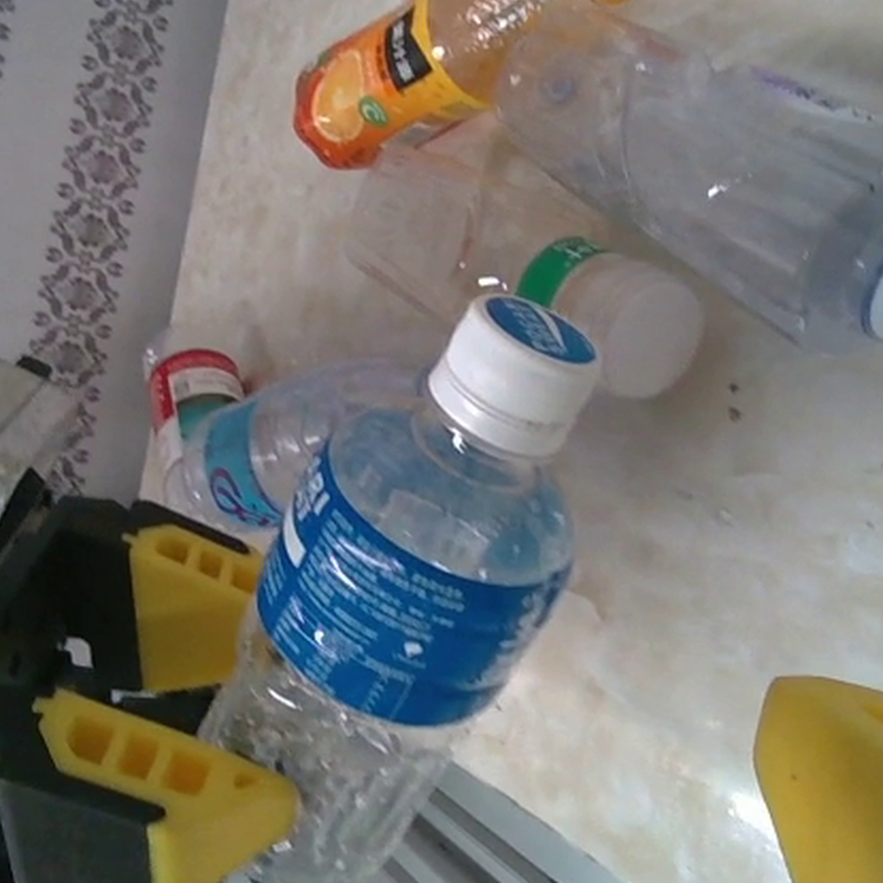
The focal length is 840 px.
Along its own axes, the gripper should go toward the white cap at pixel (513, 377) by 1.1 in right and 0.2 in up.
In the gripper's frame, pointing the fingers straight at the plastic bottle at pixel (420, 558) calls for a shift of 0.4 in right and 1.1 in down.
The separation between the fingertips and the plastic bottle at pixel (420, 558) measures 2.9 in.
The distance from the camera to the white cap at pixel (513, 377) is 6.4 in.
